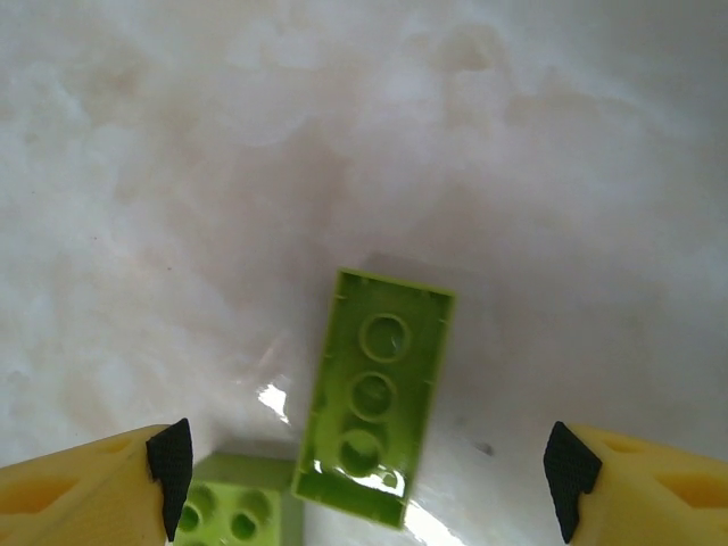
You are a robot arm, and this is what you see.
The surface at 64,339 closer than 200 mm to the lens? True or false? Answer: true
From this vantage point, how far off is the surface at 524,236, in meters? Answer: 0.122 m
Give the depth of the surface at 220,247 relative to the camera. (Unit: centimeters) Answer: 14.0 cm
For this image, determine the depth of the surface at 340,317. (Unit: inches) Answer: 4.8 in
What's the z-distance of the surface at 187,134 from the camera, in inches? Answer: 5.6 in
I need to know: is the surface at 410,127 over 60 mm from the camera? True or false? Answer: true
